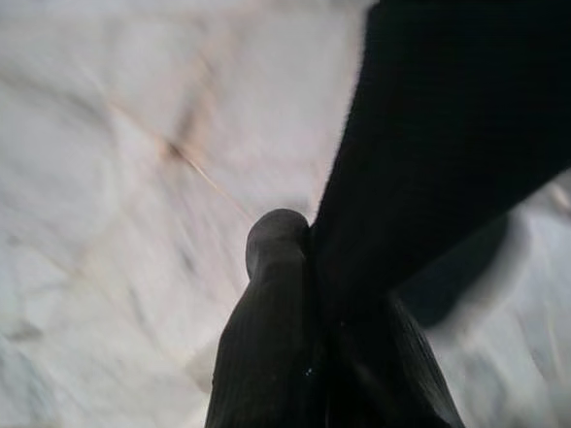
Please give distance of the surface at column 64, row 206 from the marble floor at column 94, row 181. About 9.5 centimeters.
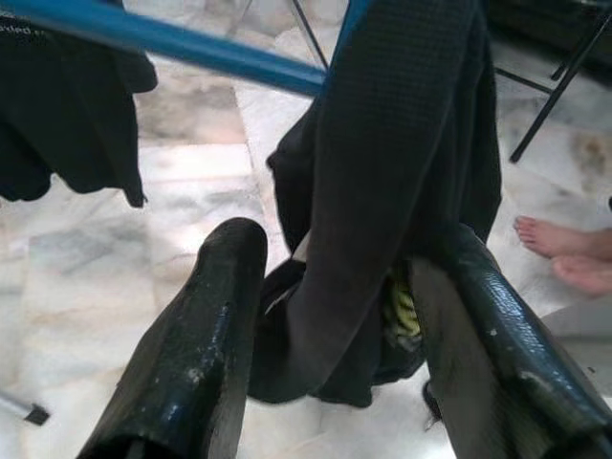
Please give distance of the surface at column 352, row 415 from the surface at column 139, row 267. About 56.4 centimeters.
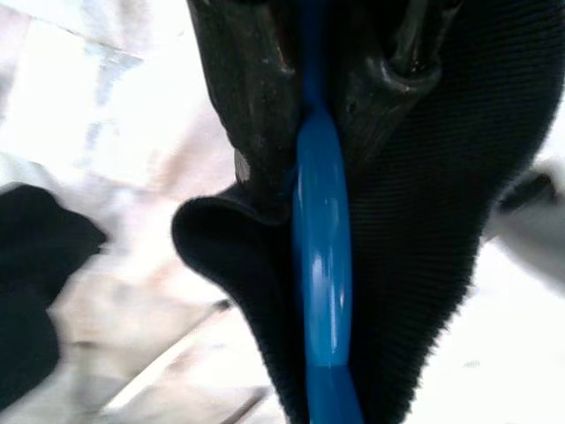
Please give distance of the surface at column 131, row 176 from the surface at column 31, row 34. About 35.3 centimeters.
